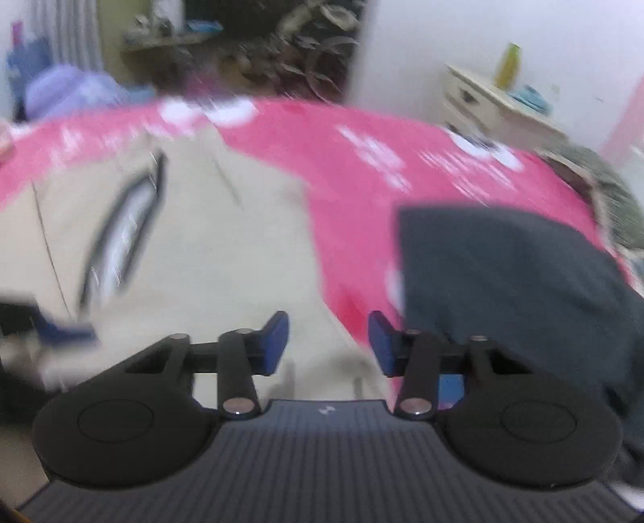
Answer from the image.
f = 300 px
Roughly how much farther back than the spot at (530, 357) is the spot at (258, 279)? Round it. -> 0.08 metres.
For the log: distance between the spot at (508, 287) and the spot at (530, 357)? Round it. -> 0.07 metres.
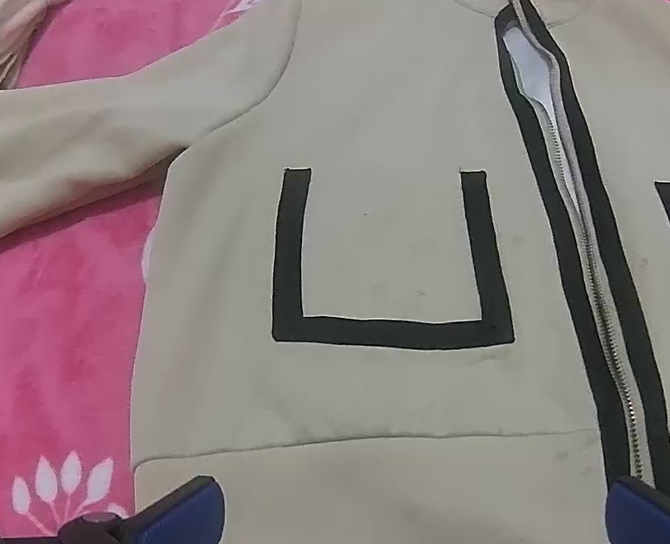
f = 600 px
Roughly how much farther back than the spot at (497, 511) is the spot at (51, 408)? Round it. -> 0.05 metres.
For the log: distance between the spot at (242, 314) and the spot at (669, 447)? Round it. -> 0.22 metres.
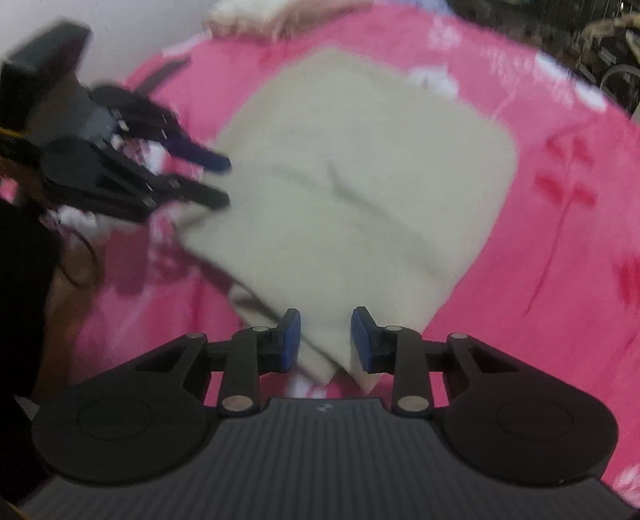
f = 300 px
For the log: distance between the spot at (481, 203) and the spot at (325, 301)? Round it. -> 0.15 metres.
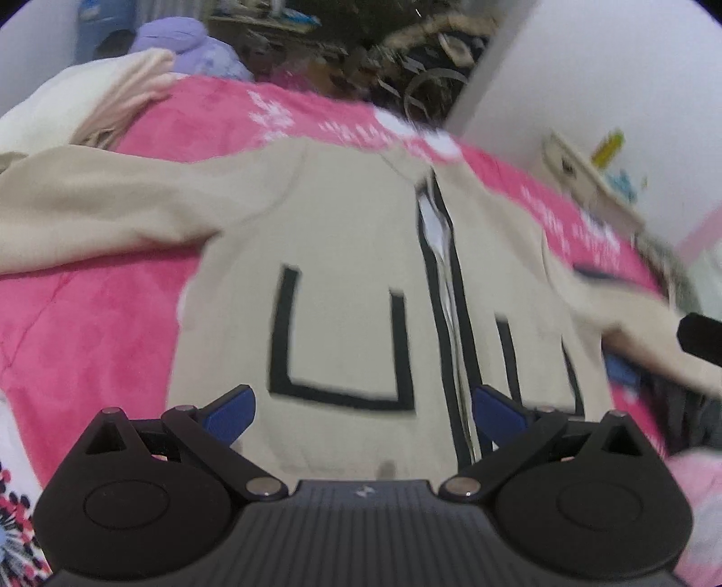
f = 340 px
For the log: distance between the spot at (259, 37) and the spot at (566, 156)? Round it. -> 2.39 metres.
